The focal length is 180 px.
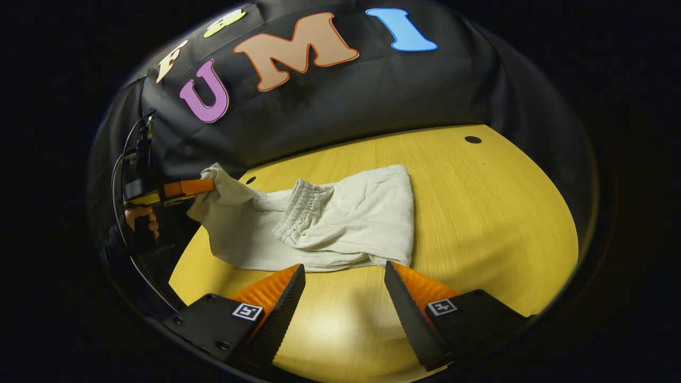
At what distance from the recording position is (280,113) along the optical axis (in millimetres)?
526

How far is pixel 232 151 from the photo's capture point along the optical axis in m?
0.641

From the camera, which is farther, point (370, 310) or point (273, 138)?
point (273, 138)

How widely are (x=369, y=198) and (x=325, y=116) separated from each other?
41.5 centimetres

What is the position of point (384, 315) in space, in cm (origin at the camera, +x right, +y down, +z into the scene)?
(5.5, 17.3, 16.2)

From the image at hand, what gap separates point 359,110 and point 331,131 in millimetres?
137

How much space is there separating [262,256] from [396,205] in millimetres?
276

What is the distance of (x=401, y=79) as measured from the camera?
0.393 meters

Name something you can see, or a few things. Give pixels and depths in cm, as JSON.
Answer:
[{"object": "trousers", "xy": [340, 223], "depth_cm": 26.3}, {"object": "bench", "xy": [479, 213], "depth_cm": 22.4}]

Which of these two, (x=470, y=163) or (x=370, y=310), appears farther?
(x=470, y=163)

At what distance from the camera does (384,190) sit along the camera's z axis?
293mm

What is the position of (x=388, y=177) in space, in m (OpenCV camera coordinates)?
(0.090, -0.041, 0.316)

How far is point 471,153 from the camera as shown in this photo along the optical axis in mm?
349

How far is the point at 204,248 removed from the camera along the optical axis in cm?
39.6

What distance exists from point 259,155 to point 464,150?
775mm

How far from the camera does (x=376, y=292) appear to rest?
194 millimetres

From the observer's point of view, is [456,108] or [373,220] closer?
[373,220]

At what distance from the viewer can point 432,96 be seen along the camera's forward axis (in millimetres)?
414
